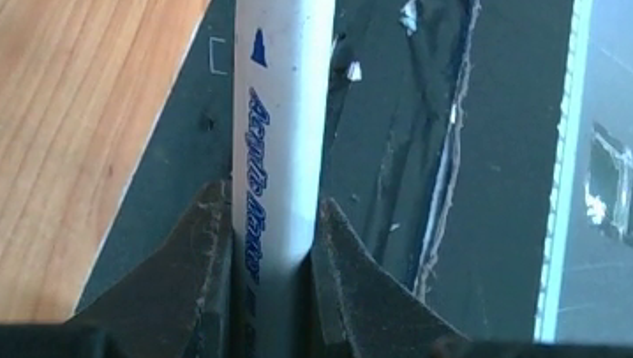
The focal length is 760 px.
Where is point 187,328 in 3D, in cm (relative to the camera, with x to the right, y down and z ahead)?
(-1.3, 1.5, 7.9)

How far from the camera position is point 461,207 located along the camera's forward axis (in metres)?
0.270

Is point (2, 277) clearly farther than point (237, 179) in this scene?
Yes

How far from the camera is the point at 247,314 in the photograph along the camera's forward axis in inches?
4.73

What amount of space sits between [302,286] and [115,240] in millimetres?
96

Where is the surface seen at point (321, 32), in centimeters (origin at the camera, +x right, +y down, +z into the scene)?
(0.1, -1.9, 9.7)

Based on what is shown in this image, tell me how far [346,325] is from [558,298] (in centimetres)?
22.3

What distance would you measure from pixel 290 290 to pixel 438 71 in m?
0.181

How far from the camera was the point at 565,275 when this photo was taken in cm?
29.2

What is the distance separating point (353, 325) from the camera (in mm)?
83

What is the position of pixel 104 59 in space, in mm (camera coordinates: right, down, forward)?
(-59, -33, 208)

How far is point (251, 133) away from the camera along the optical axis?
10.6 centimetres

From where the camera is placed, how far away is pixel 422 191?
0.263m

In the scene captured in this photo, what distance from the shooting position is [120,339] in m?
0.076

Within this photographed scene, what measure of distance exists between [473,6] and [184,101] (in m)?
0.136

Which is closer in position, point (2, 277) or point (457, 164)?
point (2, 277)

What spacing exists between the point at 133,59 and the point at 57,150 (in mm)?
36

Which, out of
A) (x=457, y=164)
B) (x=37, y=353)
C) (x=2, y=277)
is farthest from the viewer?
(x=457, y=164)

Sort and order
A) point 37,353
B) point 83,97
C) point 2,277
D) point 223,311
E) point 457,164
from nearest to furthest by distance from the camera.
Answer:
1. point 37,353
2. point 223,311
3. point 2,277
4. point 83,97
5. point 457,164

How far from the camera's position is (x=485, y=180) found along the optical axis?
11.04 inches

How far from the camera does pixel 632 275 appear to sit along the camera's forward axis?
31.6cm

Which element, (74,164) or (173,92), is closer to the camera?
(74,164)

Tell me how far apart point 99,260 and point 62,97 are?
0.044m
